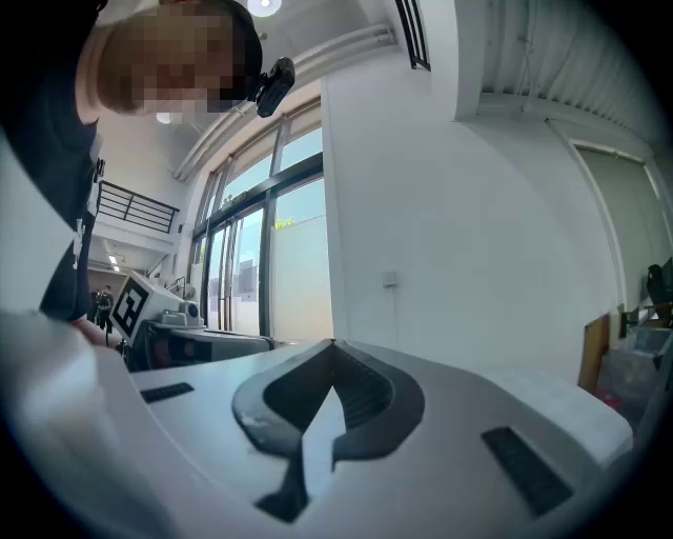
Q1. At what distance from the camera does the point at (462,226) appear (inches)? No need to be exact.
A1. The depth is 30 inches.

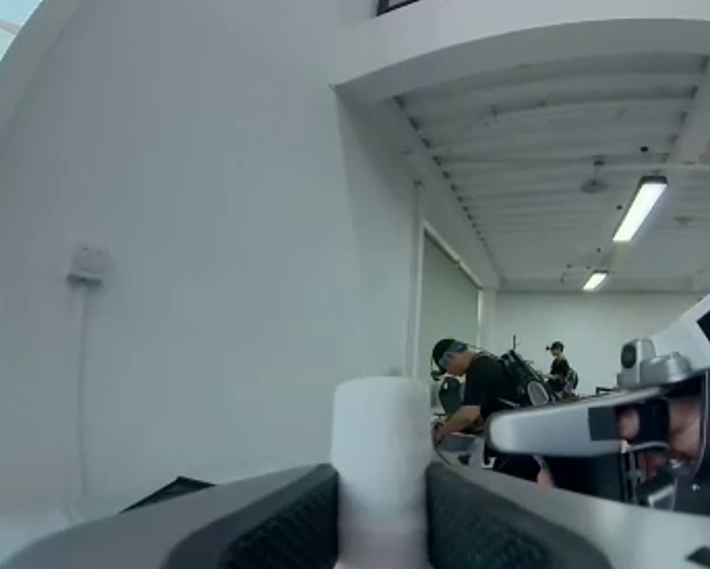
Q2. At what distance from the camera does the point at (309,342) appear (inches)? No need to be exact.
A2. The depth is 51 inches.

